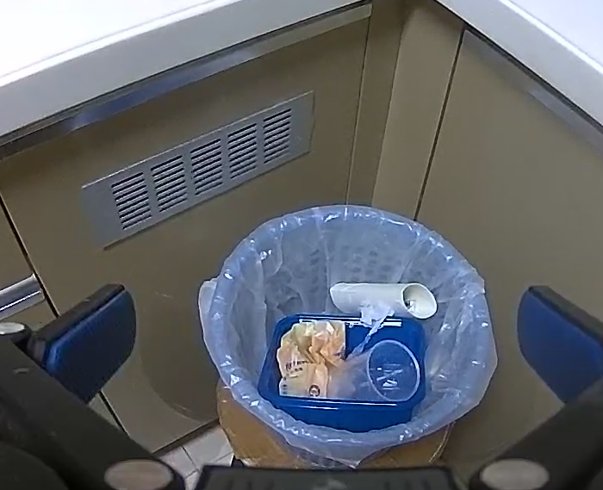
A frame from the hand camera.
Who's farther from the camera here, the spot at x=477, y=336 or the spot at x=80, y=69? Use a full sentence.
Of the spot at x=477, y=336 and the spot at x=80, y=69, the one with the larger depth is the spot at x=477, y=336.
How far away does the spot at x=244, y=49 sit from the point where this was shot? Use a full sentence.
Looking through the camera, the spot at x=244, y=49 is about 48.7 centimeters away.
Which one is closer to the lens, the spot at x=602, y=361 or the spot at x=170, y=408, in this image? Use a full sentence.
Looking at the spot at x=602, y=361 and the spot at x=170, y=408, the camera sits closer to the spot at x=602, y=361.
